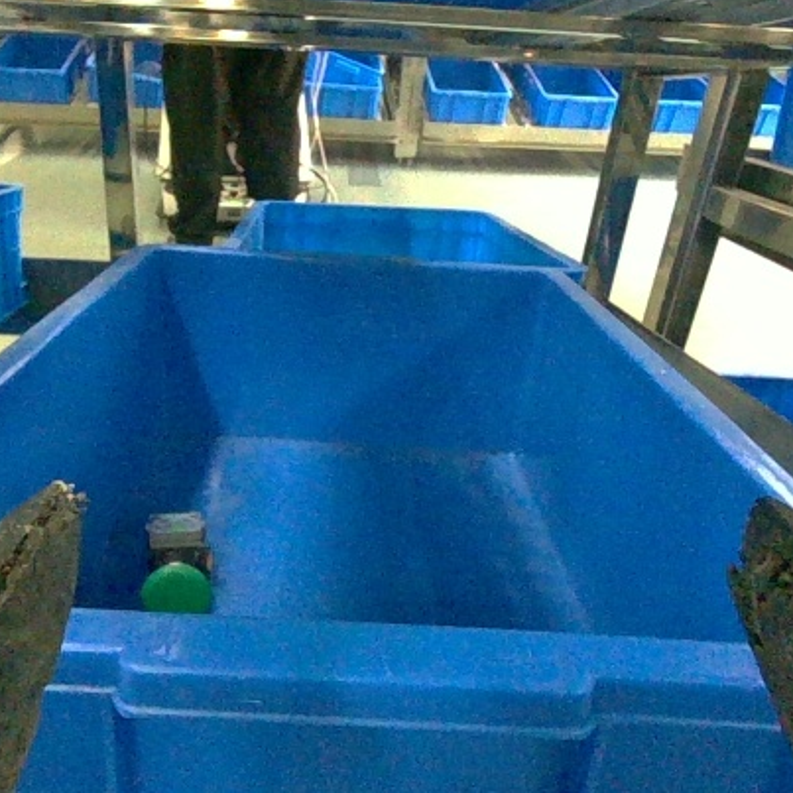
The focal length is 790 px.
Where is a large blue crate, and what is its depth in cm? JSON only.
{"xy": [471, 561], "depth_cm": 55.0}
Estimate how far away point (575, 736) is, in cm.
19.5
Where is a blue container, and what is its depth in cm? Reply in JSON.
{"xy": [274, 227], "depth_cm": 104.4}
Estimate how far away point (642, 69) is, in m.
0.927
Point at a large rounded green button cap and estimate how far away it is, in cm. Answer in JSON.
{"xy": [178, 587], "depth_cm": 45.0}
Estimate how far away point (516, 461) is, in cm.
67.1
